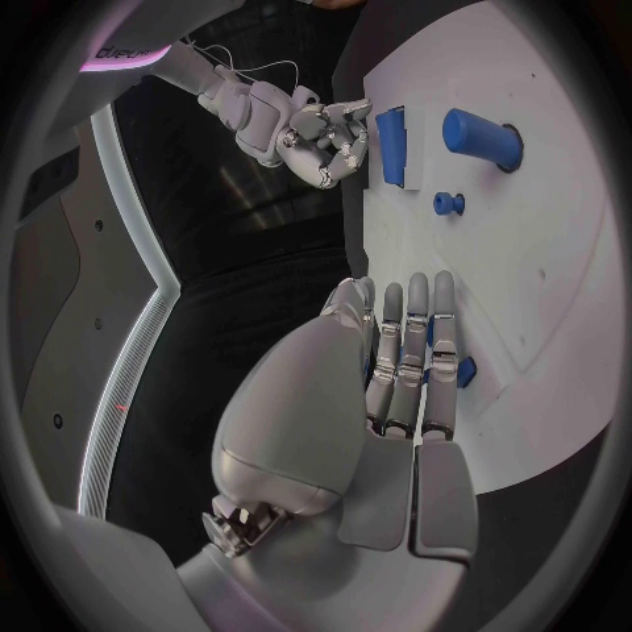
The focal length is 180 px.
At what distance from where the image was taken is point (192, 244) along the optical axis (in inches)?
44.97

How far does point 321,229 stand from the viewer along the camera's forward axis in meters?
1.128

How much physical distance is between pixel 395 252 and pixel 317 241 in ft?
3.362

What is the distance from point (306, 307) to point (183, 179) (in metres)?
1.072

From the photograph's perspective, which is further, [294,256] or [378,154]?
[294,256]

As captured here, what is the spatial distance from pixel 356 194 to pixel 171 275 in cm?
158.1

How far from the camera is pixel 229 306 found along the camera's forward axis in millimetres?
1088

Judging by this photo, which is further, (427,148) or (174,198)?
(174,198)

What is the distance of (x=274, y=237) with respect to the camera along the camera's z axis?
1.160m

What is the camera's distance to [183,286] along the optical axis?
135.7 centimetres

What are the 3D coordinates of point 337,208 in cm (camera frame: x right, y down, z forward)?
(13.1, -54.5, 103.7)

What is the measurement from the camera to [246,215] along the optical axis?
41.28 inches

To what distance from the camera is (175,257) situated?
1.198m

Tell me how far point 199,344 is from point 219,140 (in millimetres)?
1005

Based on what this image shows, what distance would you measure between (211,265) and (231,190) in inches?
21.94

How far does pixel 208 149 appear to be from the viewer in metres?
0.758

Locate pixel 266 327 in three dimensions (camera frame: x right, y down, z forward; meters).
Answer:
(-0.272, 0.048, 0.932)

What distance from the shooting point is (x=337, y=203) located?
1013mm

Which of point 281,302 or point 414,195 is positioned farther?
point 281,302

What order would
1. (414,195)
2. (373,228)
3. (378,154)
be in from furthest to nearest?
(373,228)
(378,154)
(414,195)

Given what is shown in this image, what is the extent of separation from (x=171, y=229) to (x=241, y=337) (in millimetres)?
957

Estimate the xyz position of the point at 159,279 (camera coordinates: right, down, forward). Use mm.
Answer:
(-1269, -235, 1087)

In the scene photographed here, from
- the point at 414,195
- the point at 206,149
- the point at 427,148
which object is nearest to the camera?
the point at 427,148
